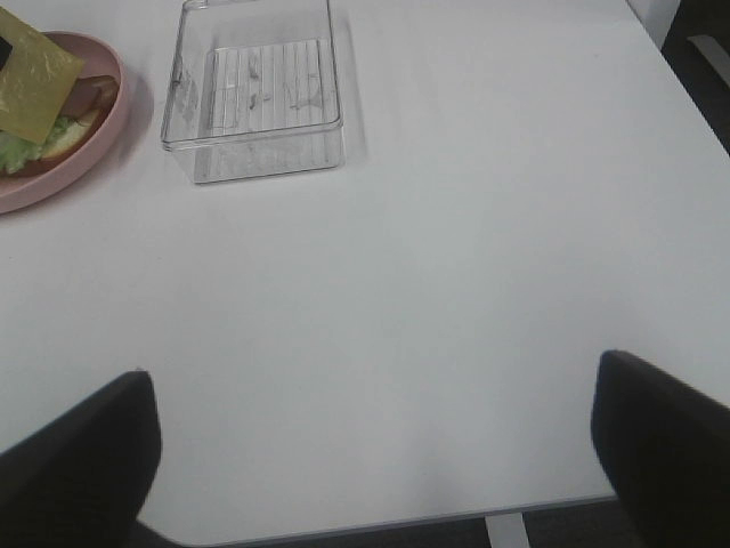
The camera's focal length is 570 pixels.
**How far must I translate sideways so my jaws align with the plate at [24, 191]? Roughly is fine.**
243 millimeters left

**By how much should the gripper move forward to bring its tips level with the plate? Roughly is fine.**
~314 millimeters

